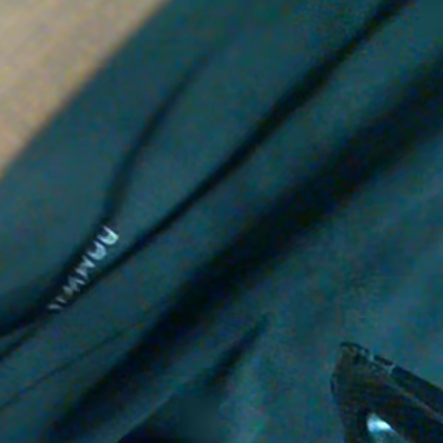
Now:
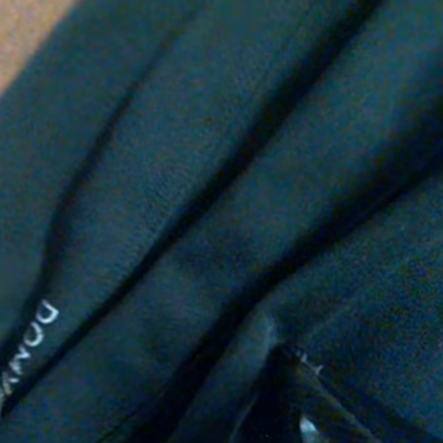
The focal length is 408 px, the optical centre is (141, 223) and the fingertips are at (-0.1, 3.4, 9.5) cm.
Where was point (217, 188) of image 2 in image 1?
[235, 160]
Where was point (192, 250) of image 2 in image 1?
[212, 203]
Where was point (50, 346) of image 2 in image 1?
[110, 258]
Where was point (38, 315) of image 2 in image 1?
[100, 237]
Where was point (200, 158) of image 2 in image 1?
[226, 138]
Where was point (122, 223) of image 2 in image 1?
[166, 181]
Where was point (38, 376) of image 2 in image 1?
[96, 279]
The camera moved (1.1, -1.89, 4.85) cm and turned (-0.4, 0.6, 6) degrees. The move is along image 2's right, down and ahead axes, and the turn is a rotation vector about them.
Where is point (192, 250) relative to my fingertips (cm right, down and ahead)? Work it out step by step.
In image 1: (212, 203)
Lens distortion: small
With the camera's turn undone = (212, 203) rotated by (0.4, -0.6, -6) degrees = (205, 193)
Parallax in y = 193 - 250 = -57 px
Pixels from centre = 193 - 223 = -30 px
Depth = (focal length * move down - pixels from centre * move ahead) / parallax = (408 * (-1.89) - (-30) * 4.85) / (-57) = (-771.12 - (-145.5)) / (-57) = -625.62 / (-57) = 11.0 cm
Right of the camera = (x - centre x) * depth / focal length = (192 - 141) * 11.0 / 408 = 1.4 cm
Down from the camera = (y - centre y) * depth / focal length = (250 - 223) * 11.0 / 408 = 0.7 cm
From the fingertips = (right, down, depth) - fingertips = (1.4, 0.7, 11.0) - (-0.1, 3.4, 9.5) = (1.5, -2.7, 1.5) cm
Is that point where the fingertips would close? no
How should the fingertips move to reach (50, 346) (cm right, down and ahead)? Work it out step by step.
In image 1: (110, 258)
Lens distortion: small
With the camera's turn undone = (110, 258) rotated by (0.4, -0.6, -6) degrees = (109, 258)
Parallax in y = 258 - 346 = -88 px
Pixels from centre = 258 - 223 = 35 px
Depth = (focal length * move down - pixels from centre * move ahead) / parallax = (408 * (-1.89) - 35 * 4.85) / (-88) = (-771.12 - 169.75) / (-88) = -940.87 / (-88) = 10.7 cm
Right of the camera = (x - centre x) * depth / focal length = (50 - 141) * 10.7 / 408 = -2.4 cm
Down from the camera = (y - centre y) * depth / focal length = (346 - 223) * 10.7 / 408 = 3.2 cm
From the fingertips = (right, down, depth) - fingertips = (-2.4, 3.2, 10.7) - (-0.1, 3.4, 9.5) = (-2.3, -0.2, 1.2) cm
Is that point where the fingertips would close? maybe
